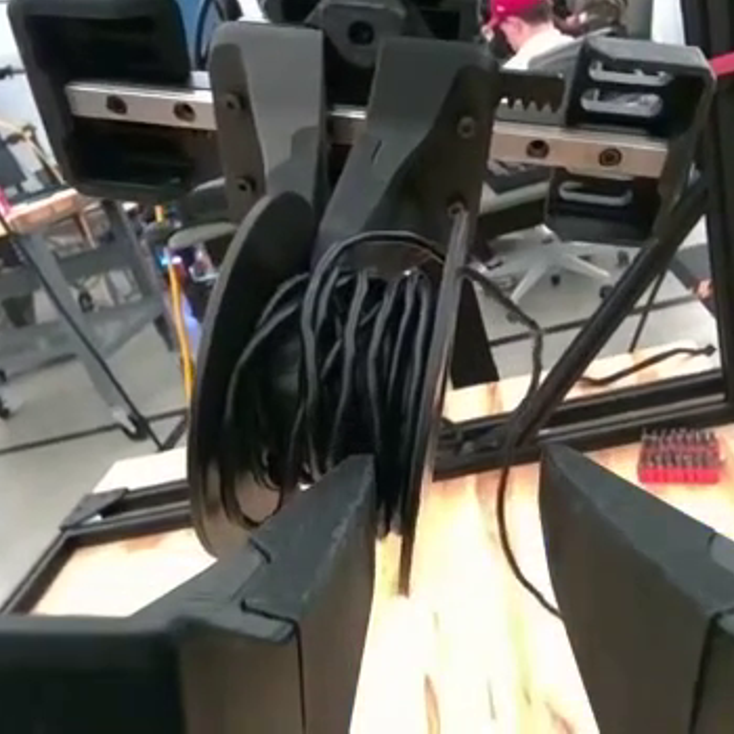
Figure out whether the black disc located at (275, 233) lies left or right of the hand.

Left.

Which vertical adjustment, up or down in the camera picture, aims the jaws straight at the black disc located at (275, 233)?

Up.

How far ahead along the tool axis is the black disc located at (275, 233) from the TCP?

2.9 cm.

